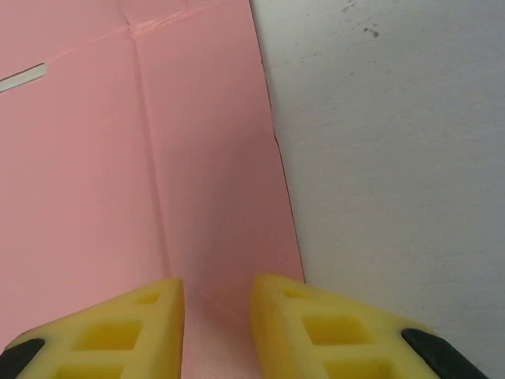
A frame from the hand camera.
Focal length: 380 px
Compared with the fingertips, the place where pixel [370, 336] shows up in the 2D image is lower.
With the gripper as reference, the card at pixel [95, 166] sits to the left.
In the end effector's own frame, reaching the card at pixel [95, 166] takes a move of 1.4 inches to the left, 0.8 inches up and 1.0 inches forward.
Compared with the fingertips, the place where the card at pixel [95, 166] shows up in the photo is higher.
